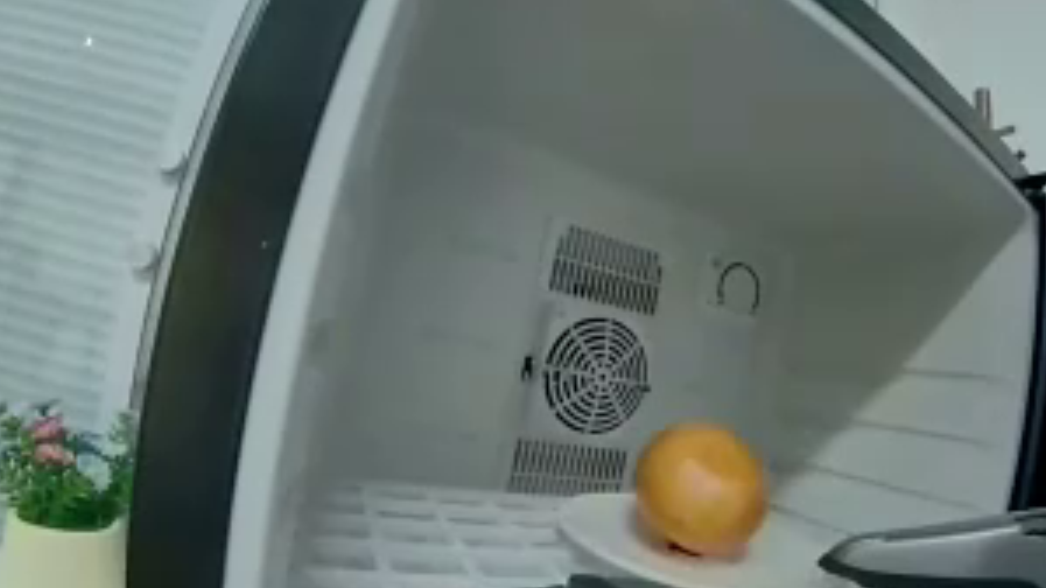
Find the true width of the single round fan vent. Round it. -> 3 inches
